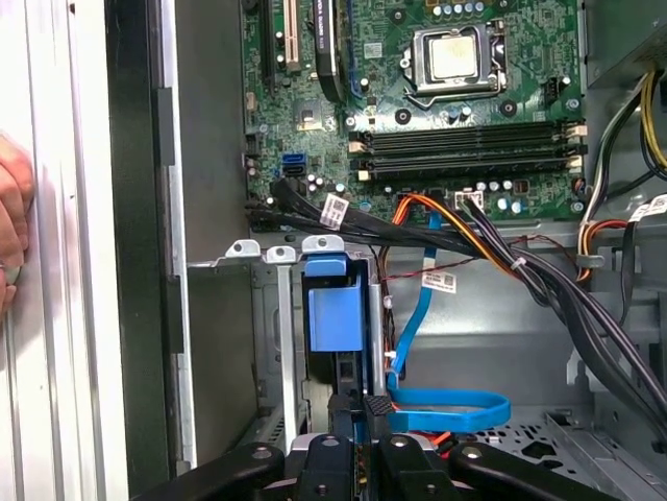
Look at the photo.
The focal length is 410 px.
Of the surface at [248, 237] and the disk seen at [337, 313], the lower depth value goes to the disk seen at [337, 313].
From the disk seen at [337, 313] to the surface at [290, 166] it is 6.7 in.
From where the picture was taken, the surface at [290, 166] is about 12.2 in away.
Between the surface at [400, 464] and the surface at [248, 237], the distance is 9.5 in.
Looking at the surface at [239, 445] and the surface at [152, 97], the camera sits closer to the surface at [152, 97].
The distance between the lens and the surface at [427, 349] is 12.7 in.
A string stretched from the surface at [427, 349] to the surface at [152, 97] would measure 10.0 in.
